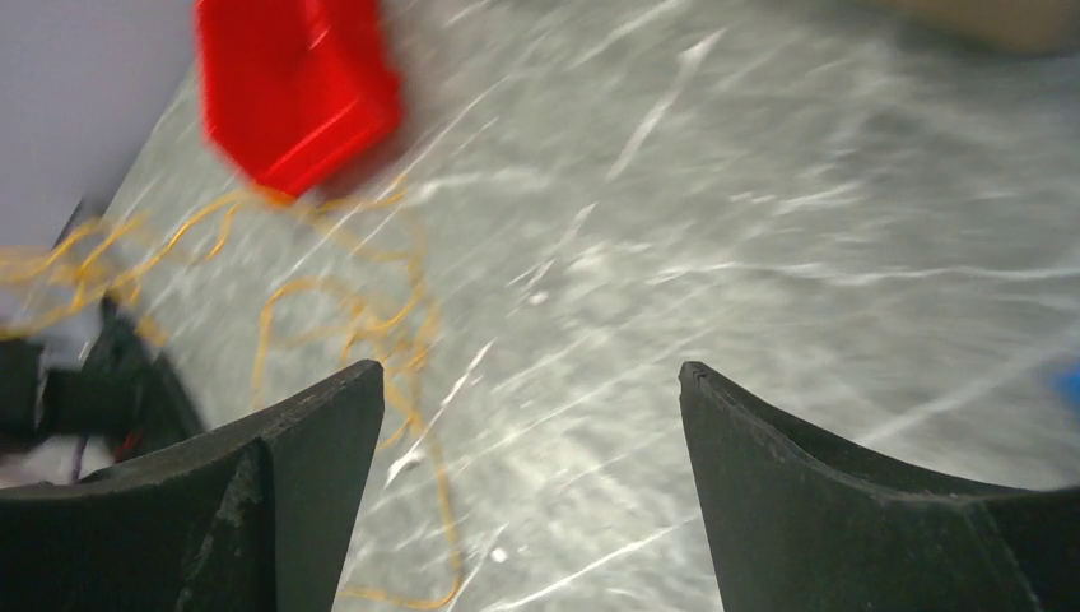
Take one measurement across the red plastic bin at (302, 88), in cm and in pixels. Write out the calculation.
Actual size ≈ 14.1 cm
Edges: (203, 98), (399, 98)
Size in the image = 399 - 203 = 196 px
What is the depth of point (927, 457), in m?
0.220
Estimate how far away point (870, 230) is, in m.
0.247
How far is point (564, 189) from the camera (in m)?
0.327
